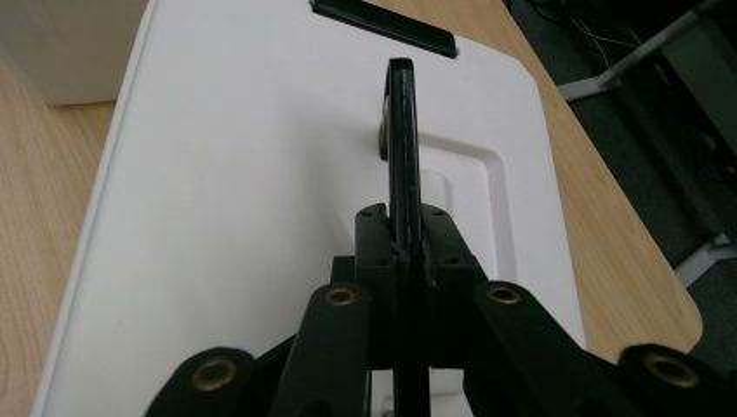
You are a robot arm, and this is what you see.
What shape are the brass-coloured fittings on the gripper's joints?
They are round rings.
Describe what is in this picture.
A black gripper holds a thin dark object upright above a white panel resting on a wooden-looking table.
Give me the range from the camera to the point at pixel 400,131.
Around 10 cm
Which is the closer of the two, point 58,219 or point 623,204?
Point 58,219
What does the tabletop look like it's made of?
It looks like light wood or a wood-look laminate.
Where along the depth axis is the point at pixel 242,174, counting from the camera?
Around 16 cm
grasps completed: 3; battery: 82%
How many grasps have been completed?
3 grasps have been completed.
